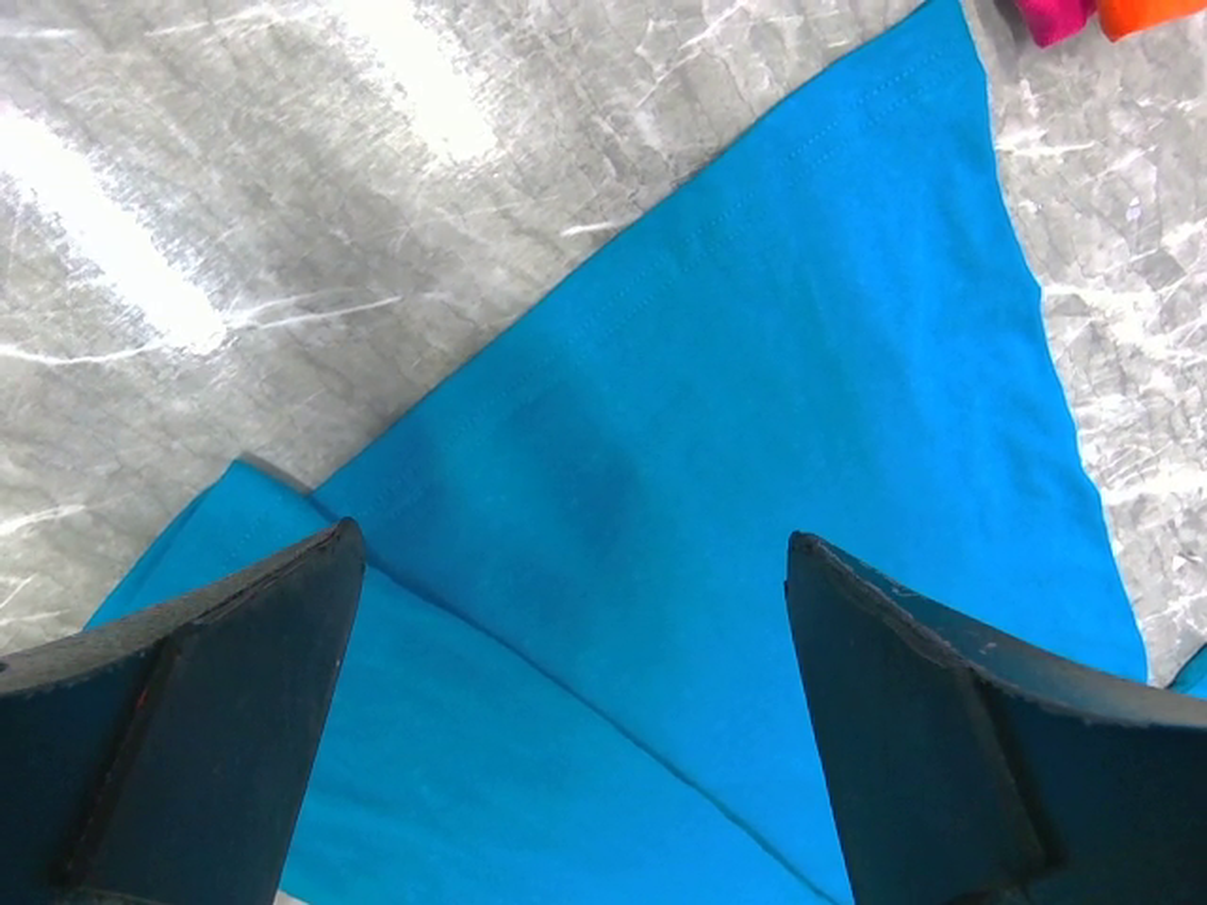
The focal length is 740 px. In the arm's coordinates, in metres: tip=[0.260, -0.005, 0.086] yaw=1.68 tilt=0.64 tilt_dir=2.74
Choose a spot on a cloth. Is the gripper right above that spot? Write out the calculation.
Cloth: at (806, 347)
Spot straight below the gripper: (493, 434)
Error right in the image ≈ 0.103 m
Error up in the image ≈ 0.021 m
Image right, in the arm's axes = (cos(yaw), sin(yaw)) = (cos(1.68), sin(1.68)) = (-0.109, 0.994)
Image up, in the arm's axes = (-sin(yaw), cos(yaw)) = (-0.994, -0.109)
Move = error right × image right + error up × image up = 0.103 × (-0.109, 0.994) + 0.021 × (-0.994, -0.109) = (-0.032, 0.100) m
Goal = tip + move = (0.260, -0.005) + (-0.032, 0.100) = (0.228, 0.095) m
Length of the move = √((-0.032)² + 0.100²) = 0.105 m
Lined up (within 0.02 m)? 0.105 ≥ 0.02, so no
